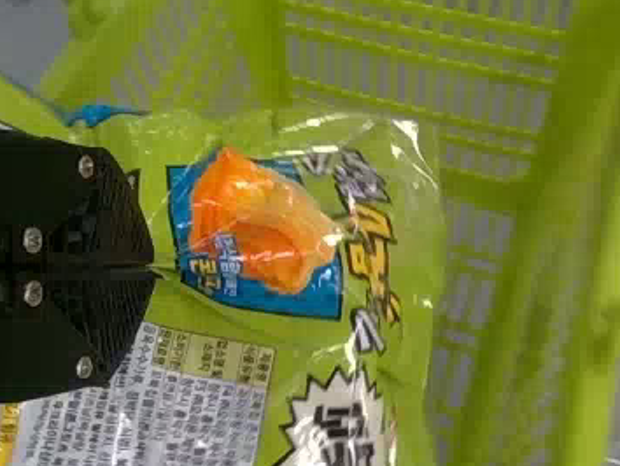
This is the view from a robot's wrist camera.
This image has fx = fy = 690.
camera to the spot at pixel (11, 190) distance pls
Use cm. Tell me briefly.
Seen from the camera, the spot at pixel (11, 190) lies at a depth of 13.0 cm.
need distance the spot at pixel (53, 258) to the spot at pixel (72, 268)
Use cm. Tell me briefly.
Going straight from the spot at pixel (53, 258) to the spot at pixel (72, 268) covers 0.7 cm.
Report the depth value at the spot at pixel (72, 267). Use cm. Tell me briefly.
The estimated depth of the spot at pixel (72, 267) from the camera is 14.7 cm.
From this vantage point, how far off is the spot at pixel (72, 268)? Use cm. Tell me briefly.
Looking through the camera, the spot at pixel (72, 268) is about 14.6 cm away.
